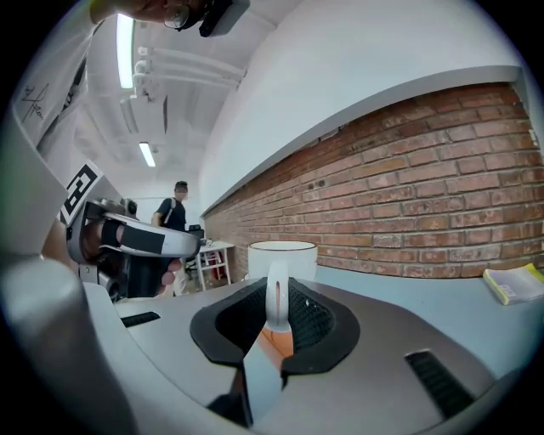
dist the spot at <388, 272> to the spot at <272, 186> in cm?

~86.5cm

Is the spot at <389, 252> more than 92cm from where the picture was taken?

no

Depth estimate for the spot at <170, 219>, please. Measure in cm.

I'd say 130.0cm.

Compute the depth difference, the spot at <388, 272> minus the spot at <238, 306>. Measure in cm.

It's 33.1cm farther away.

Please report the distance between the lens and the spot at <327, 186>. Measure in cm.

Around 60.8cm.

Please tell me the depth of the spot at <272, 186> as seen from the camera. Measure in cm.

Roughly 95.6cm from the viewpoint.

